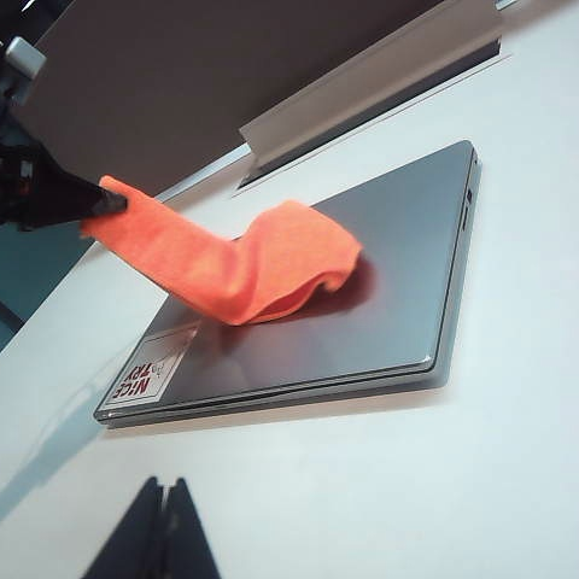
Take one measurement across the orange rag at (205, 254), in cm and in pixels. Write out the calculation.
Real size ≈ 19.4 cm
Endpoints: (99, 241), (349, 274)
Size in pixels = √((349 − 99)² + (274 − 241)²) = 252 px
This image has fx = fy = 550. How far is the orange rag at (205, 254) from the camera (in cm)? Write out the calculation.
Depth = focal length × real size / size in pixels = 550 × 19.4 / 252 = 42.3 cm
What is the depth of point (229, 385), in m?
0.386
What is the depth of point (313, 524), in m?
0.278
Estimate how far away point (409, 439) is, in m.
0.277
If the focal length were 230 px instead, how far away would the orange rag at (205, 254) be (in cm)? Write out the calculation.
Depth = focal length × real size / size in pixels = 230 × 19.4 / 252 = 17.7 cm
